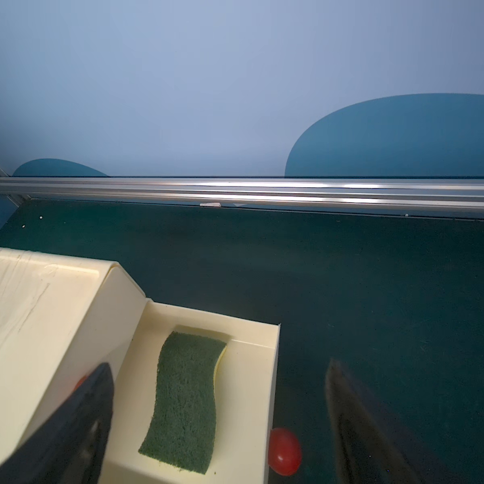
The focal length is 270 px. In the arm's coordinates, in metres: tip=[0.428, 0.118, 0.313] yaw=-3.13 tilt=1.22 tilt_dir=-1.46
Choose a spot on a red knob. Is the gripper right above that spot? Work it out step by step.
Red knob: pixel (285, 450)
Where the gripper would land: (269, 451)
Gap right in the picture ≈ 0.014 m
Gap up in the picture ≈ 0.001 m
Picture right, in the arm's axes = (cos(yaw), sin(yaw)) = (cos(-3.13), sin(-3.13)) = (-1.000, -0.012)
Picture up, in the arm's axes = (-sin(yaw), cos(yaw)) = (0.012, -1.000)
Move = gap right * picture right + gap up * picture up = 0.014 * (-1.000, -0.012) + 0.001 * (0.012, -1.000) = (-0.014, -0.001) m
New position = tip + move = (0.428, 0.118) + (-0.014, -0.001) = (0.414, 0.117) m
Length of the move = sqrt((-0.014)^2 + (-0.001)^2) = 0.014 m
Lined up (within 0.02 m)? 0.014 < 0.02, so yes
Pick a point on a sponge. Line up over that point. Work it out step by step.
Sponge: pixel (186, 397)
Where the gripper would land: (269, 451)
Gap right in the picture ≈ -0.080 m
Gap up in the picture ≈ 0.043 m
Picture right, in the arm's axes = (cos(yaw), sin(yaw)) = (cos(-3.13), sin(-3.13)) = (-1.000, -0.012)
Picture up, in the arm's axes = (-sin(yaw), cos(yaw)) = (0.012, -1.000)
Move = gap right * picture right + gap up * picture up = -0.080 * (-1.000, -0.012) + 0.043 * (0.012, -1.000) = (0.081, -0.042) m
New position = tip + move = (0.428, 0.118) + (0.081, -0.042) = (0.509, 0.076) m
Length of the move = sqrt(0.081^2 + (-0.042)^2) = 0.091 m
Lined up before moving (within 0.02 m)? 0.091 >= 0.02, so no
